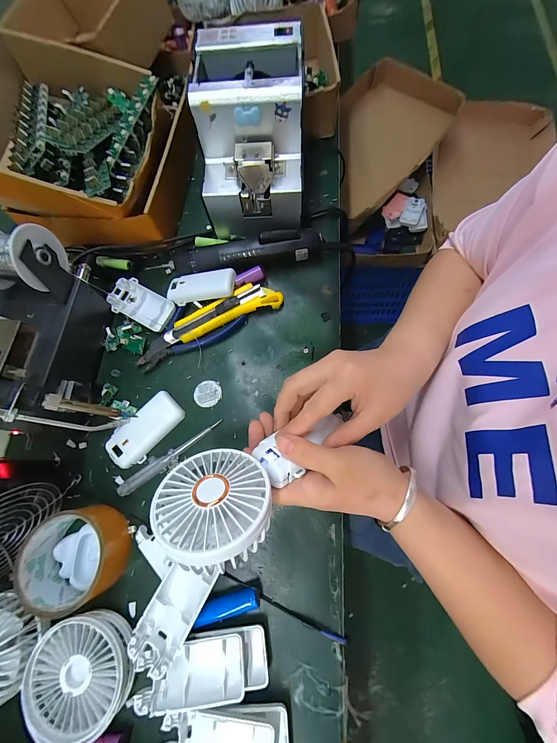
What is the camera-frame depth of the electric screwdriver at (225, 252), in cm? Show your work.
Edge pixels: (147, 268), (322, 247)
Physical size parallel to the image plane ~ 23.4 cm
Size in the image = sqrt((322 - 147)**2 + (268 - 247)**2) = 176 px
Focal length ~ 290 px
Distance = focal length * physical size / size in the image = 290 * 23.4 / 176 = 38.6 cm
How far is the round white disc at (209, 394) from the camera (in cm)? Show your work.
Edge pixels: (193, 394), (222, 394)
Physical size parallel to the image plane ~ 3.6 cm
Size in the image = 222 - 193 = 29 px
Distance = focal length * physical size / size in the image = 290 * 3.6 / 29 = 36.0 cm
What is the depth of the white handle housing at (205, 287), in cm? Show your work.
Edge pixels: (166, 294), (235, 280)
Physical size parallel to the image plane ~ 9.3 cm
Size in the image = sqrt((235 - 166)**2 + (294 - 280)**2) = 70 px
Distance = focal length * physical size / size in the image = 290 * 9.3 / 70 = 38.5 cm
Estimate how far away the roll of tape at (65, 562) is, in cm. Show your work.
Edge pixels: (15, 562), (127, 562)
Physical size parallel to the image plane ~ 11.4 cm
Size in the image = 127 - 15 = 112 px
Distance = focal length * physical size / size in the image = 290 * 11.4 / 112 = 29.5 cm
